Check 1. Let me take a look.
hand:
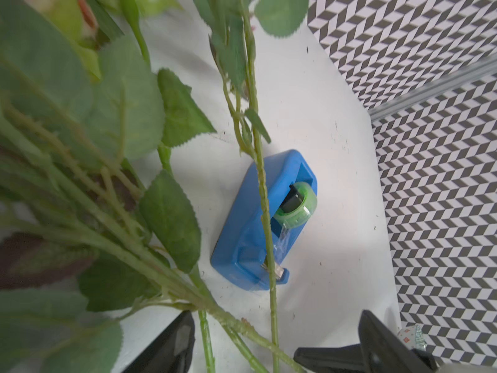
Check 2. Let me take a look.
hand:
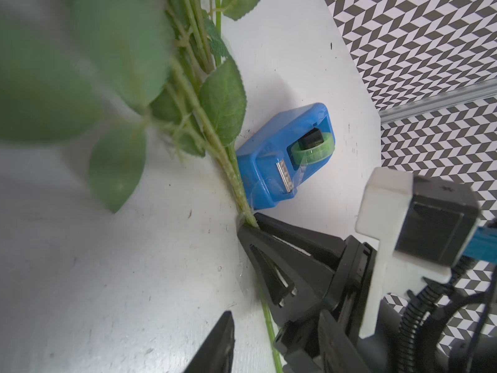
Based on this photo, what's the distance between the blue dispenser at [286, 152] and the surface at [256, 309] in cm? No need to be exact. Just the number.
14

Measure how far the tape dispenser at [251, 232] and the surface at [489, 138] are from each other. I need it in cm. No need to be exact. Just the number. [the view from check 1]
73

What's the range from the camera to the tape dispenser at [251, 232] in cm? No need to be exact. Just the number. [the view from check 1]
15

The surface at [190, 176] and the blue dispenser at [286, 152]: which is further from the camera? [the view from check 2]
blue dispenser at [286, 152]

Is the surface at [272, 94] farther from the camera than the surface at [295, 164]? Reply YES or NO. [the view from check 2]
YES.

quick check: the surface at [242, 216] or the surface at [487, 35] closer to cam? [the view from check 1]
surface at [242, 216]

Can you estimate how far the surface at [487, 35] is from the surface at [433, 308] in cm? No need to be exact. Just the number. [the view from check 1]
64

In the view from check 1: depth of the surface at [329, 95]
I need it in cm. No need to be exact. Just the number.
44

